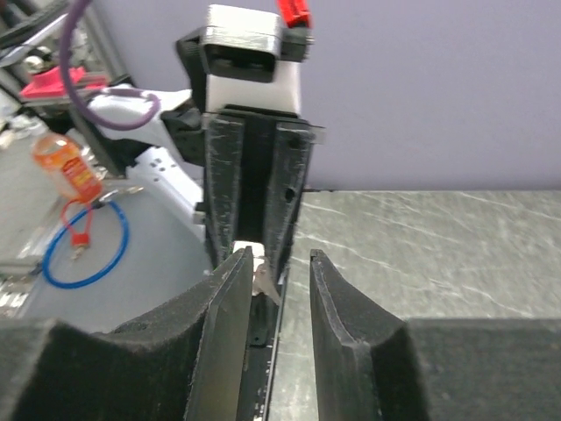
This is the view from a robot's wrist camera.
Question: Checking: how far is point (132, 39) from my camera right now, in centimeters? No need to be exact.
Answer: 67 cm

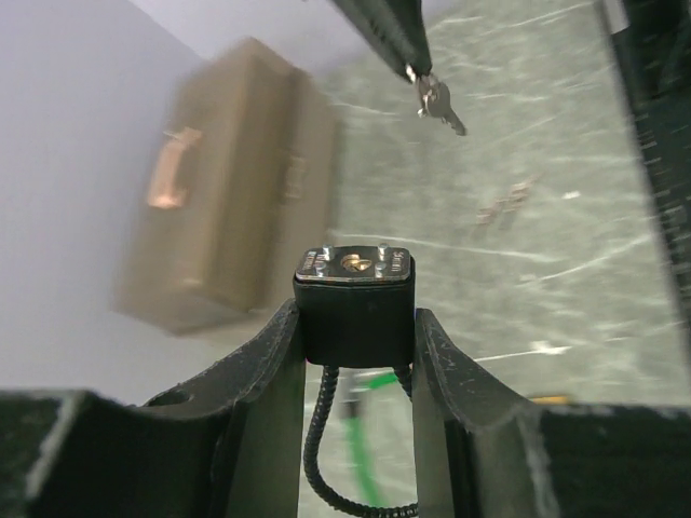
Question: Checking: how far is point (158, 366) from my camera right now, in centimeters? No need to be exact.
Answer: 76 cm

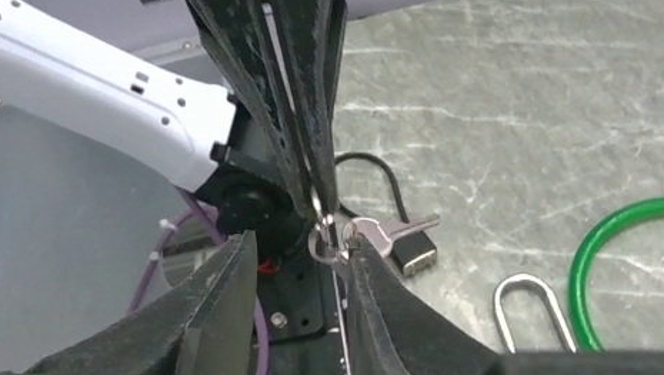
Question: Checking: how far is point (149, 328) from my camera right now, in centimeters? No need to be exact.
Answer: 9 cm

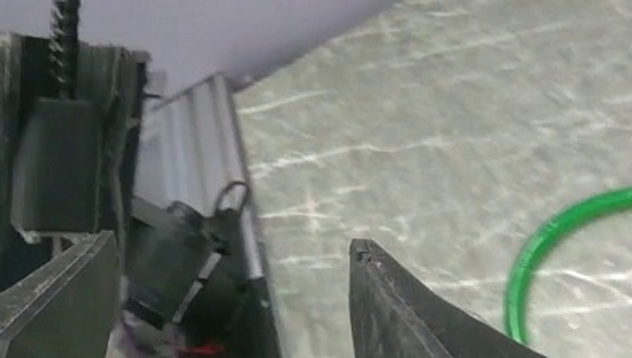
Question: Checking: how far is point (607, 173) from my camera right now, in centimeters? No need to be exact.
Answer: 53 cm

